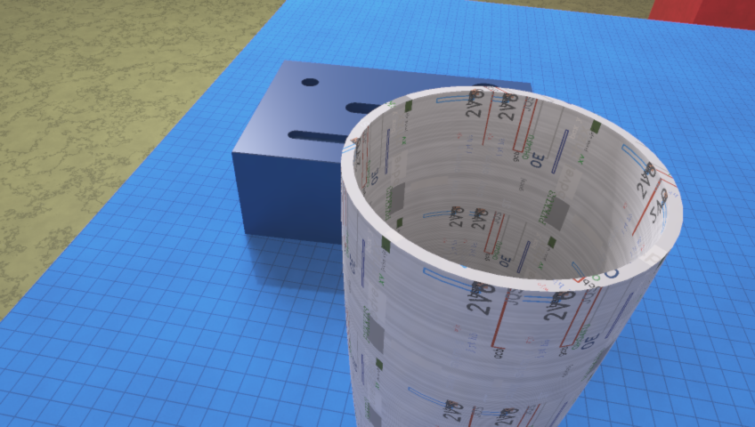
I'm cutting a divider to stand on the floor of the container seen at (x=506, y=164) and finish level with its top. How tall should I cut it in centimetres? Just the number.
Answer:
15.6
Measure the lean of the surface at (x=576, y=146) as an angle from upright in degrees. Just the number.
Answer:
0
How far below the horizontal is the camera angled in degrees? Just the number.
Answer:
41
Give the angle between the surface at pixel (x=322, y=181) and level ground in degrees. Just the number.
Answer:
90
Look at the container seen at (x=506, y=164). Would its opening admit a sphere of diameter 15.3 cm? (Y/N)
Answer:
N
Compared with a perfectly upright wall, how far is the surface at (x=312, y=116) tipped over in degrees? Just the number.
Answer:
90
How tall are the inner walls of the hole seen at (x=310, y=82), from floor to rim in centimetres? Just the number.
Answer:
0.6
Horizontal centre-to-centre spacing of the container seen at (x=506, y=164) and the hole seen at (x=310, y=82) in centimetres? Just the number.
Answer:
24.2
